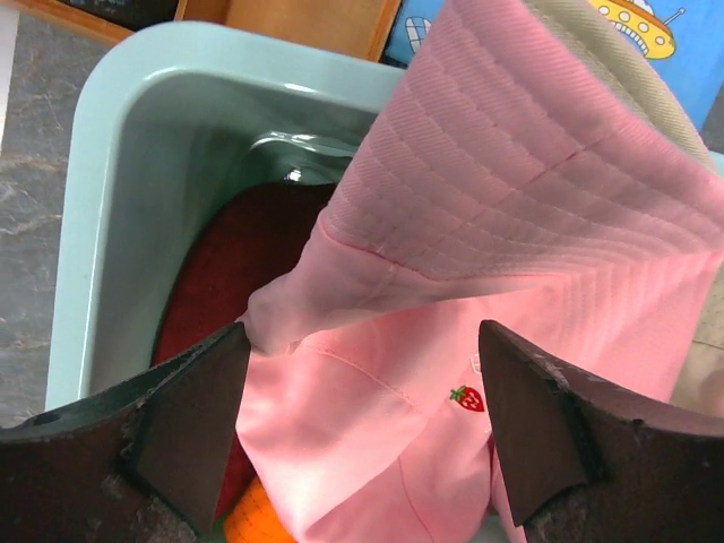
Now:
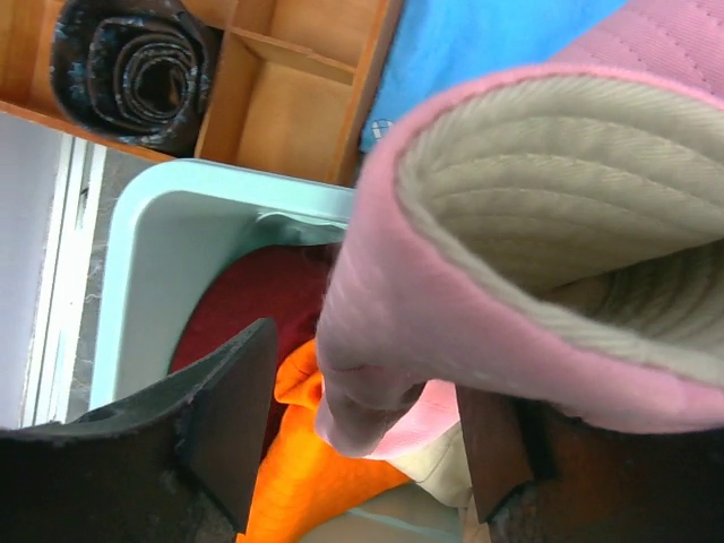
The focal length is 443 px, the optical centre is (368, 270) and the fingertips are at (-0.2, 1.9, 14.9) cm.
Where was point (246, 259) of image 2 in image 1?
[237, 201]
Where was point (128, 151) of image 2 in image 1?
[66, 17]
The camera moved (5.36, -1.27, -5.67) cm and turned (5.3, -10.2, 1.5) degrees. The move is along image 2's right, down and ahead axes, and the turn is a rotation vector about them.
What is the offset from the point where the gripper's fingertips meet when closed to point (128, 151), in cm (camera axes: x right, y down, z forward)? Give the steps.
Match in image 1: (66, 17)
Lens distortion: small
With the camera's turn undone = (66, 17) rotated by (-5.3, 10.2, -1.5) degrees = (175, 95)
Shift in y = 95 - 151 = -56 px
Pixels from centre = 95 - 270 = -175 px
Depth = (focal length * move down - pixels from centre * move ahead) / shift = (443 * (-1.27) - (-175) * (-5.67)) / (-56) = (-562.61 - 992.25) / (-56) = -1554.86 / (-56) = 27.8 cm
Right of the camera ≈ -15.2 cm
Down from the camera ≈ -7.6 cm
From the fingertips = (right, down, depth) - fingertips = (-15.2, -7.6, 27.8) - (-0.2, 1.9, 14.9) = (-15.0, -9.5, 12.9) cm
Would the fingertips close on that exact spot? no
